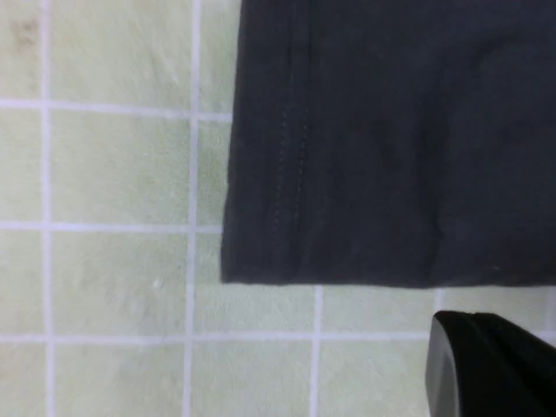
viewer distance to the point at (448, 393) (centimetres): 8.6
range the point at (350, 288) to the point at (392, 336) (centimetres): 2.5
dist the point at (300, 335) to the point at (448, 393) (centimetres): 10.9
